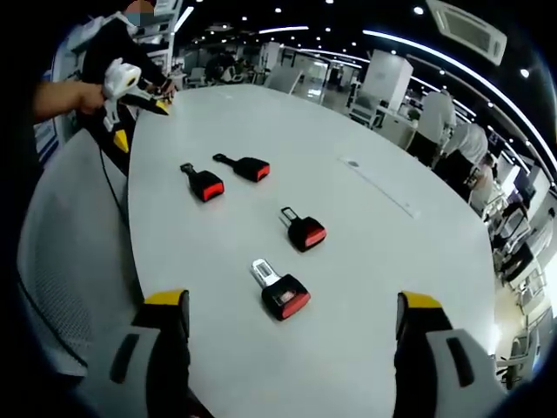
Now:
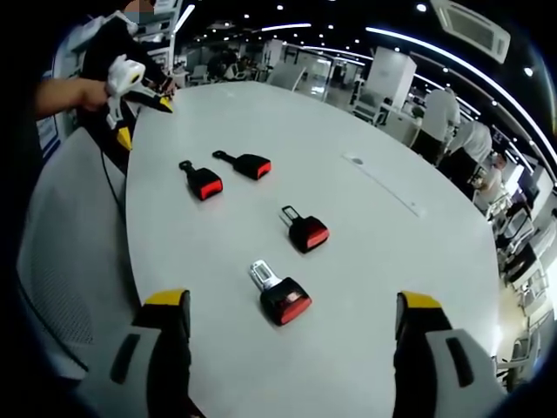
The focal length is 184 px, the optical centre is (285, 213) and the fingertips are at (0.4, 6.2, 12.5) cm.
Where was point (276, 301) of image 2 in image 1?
[277, 296]
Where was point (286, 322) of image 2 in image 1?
[287, 317]
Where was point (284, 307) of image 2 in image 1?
[284, 303]
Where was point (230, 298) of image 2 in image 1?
[232, 295]
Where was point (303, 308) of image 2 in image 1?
[302, 303]
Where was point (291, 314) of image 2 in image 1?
[292, 309]
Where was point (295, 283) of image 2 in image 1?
[295, 280]
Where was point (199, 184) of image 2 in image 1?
[201, 186]
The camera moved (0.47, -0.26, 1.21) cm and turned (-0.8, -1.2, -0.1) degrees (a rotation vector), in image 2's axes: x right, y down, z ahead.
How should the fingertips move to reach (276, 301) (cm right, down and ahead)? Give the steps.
Match in image 1: (277, 296)
Lens distortion: small
Corrected for the turn = (277, 296) rotated by (0.8, 1.2, 0.1) degrees = (281, 293)
Parallax in y = 293 - 301 = -8 px, too small to triangulate
Depth ≈ 18.9 cm
Right of the camera ≈ -1.0 cm
Down from the camera ≈ 9.8 cm
From the fingertips = (right, down, depth) - fingertips = (-1.0, 9.8, 18.9) - (0.4, 6.2, 12.5) = (-1.4, 3.6, 6.4) cm
Between the fingers? no
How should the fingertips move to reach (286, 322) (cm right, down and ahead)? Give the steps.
Match in image 1: (287, 317)
Lens distortion: too large to triangulate
Depth ≈ 19.0 cm
Right of the camera ≈ 0.2 cm
Down from the camera ≈ 12.9 cm
From the fingertips = (right, down, depth) - fingertips = (0.2, 12.9, 19.0) - (0.4, 6.2, 12.5) = (-0.2, 6.7, 6.5) cm
Between the fingers? no
